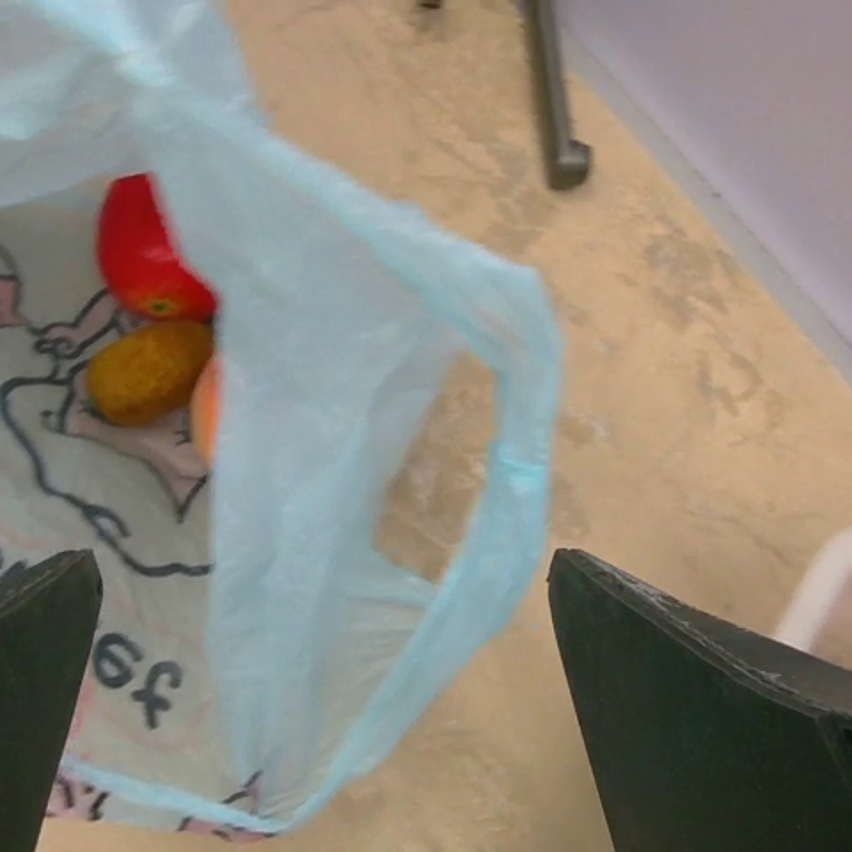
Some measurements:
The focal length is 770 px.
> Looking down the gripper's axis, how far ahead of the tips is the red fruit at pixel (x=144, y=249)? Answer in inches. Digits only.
9.0
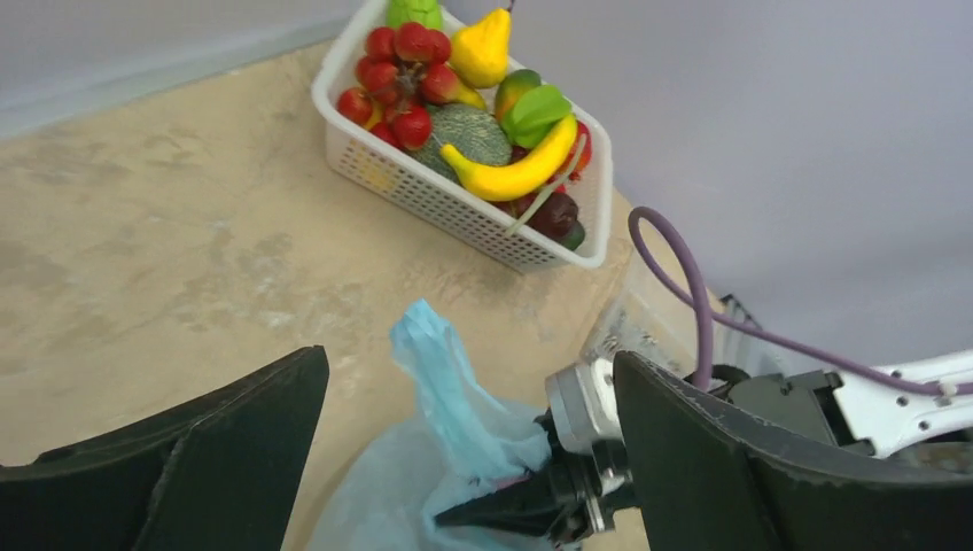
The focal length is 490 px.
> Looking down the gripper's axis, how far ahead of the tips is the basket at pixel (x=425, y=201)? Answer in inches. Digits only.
13.1
